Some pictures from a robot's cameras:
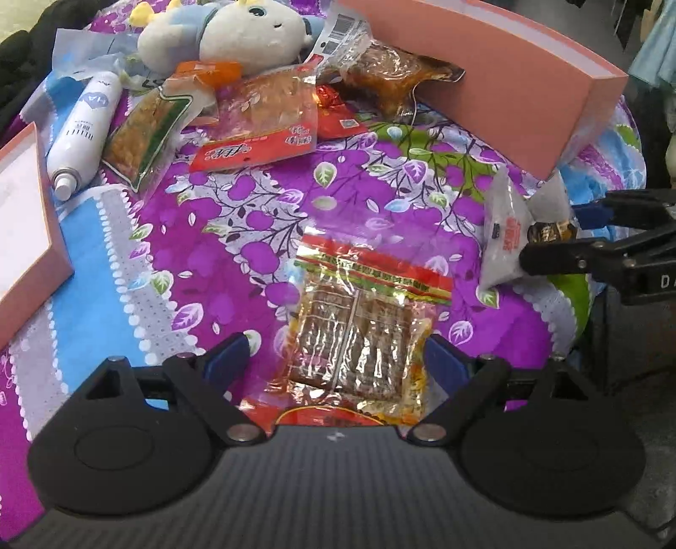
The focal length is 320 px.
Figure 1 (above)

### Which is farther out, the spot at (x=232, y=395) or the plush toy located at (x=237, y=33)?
the plush toy located at (x=237, y=33)

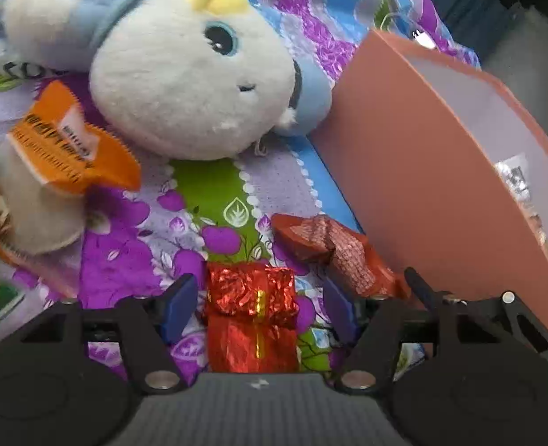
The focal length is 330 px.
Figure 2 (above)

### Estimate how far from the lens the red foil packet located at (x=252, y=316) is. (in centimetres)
about 17.4 cm

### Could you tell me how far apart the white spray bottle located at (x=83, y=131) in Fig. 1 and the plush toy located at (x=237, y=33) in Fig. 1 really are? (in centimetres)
about 19.7 cm

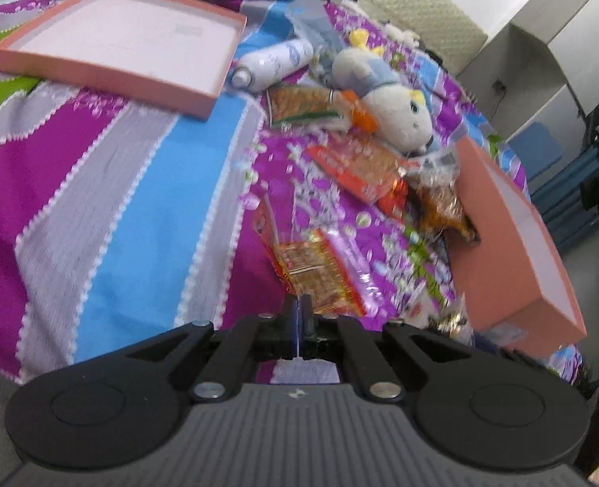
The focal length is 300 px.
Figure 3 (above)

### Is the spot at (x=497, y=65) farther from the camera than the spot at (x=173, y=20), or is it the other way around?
the spot at (x=497, y=65)

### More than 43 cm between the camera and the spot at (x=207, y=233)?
no

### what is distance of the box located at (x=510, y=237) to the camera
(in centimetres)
about 31.1 cm

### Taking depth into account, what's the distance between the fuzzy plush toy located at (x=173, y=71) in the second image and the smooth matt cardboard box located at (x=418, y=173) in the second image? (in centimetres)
about 16.5 cm

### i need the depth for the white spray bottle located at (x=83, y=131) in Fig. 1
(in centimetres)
about 21.1 cm

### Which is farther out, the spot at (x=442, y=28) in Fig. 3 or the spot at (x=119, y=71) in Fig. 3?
the spot at (x=442, y=28) in Fig. 3

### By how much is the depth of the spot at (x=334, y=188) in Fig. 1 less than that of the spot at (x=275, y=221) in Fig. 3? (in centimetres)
3.7 cm

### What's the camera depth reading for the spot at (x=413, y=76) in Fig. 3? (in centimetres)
about 64.0 cm

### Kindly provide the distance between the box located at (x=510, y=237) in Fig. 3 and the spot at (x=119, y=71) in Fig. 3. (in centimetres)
about 49.0 cm

